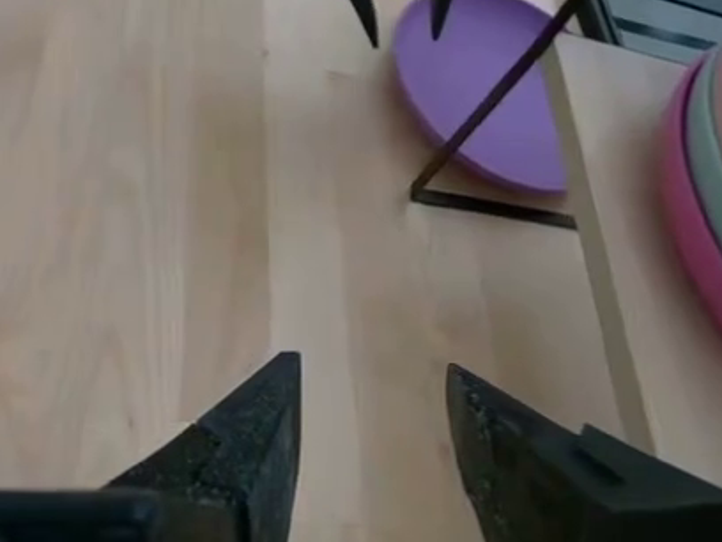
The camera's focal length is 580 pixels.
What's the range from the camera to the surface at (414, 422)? 31.8 cm.
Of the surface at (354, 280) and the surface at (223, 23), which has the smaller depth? The surface at (354, 280).
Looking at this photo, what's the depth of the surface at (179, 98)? 35.5 cm.
